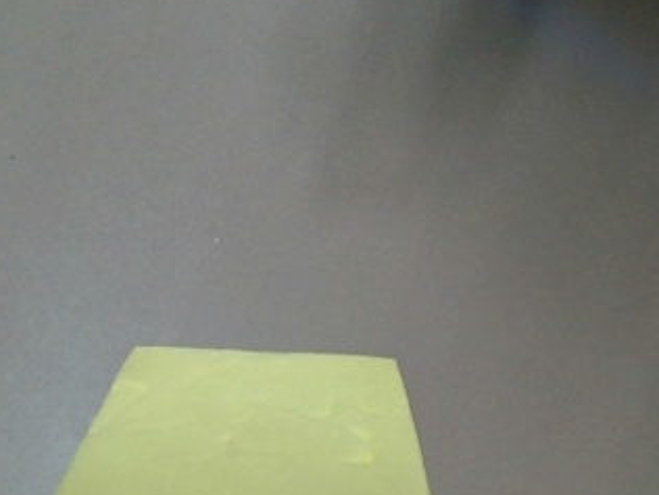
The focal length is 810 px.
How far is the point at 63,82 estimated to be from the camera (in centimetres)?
36.9

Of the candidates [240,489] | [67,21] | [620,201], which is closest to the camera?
[240,489]

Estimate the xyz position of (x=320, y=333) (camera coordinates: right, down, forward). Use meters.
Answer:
(-0.005, 0.043, 0.398)

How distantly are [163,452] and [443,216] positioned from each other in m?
0.272

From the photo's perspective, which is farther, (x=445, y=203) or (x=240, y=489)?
(x=445, y=203)

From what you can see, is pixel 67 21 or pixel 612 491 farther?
pixel 612 491

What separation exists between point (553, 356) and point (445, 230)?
8.6 cm

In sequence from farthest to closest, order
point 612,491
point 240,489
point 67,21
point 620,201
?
point 612,491 → point 620,201 → point 67,21 → point 240,489

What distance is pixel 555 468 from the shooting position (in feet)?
1.379

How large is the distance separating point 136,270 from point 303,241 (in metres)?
0.081

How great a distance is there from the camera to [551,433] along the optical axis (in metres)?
0.416

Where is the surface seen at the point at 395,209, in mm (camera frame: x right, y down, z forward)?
(31, -17, 389)

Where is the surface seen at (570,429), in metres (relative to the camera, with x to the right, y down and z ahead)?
(0.125, 0.095, 0.416)

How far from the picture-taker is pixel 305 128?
379 mm

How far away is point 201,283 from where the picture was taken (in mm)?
390

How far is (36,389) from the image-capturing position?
0.396m

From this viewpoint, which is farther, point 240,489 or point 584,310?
point 584,310

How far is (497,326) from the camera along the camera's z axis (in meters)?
0.403

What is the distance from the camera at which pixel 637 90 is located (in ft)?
1.261

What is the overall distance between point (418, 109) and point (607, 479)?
21.8 centimetres

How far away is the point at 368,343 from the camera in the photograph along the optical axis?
1.315 ft

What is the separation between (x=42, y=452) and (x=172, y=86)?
195mm

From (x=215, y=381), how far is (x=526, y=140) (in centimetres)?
25.9
